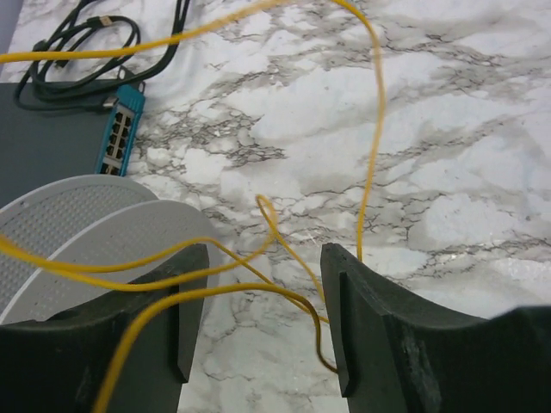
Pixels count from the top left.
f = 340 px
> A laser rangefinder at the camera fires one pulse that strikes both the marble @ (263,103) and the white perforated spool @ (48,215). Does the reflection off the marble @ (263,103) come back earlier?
No
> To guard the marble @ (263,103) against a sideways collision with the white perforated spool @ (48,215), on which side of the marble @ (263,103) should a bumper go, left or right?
Left
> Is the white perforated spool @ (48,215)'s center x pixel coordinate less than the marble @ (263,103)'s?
Yes
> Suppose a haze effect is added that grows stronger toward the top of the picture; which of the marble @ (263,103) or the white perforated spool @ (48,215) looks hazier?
The marble
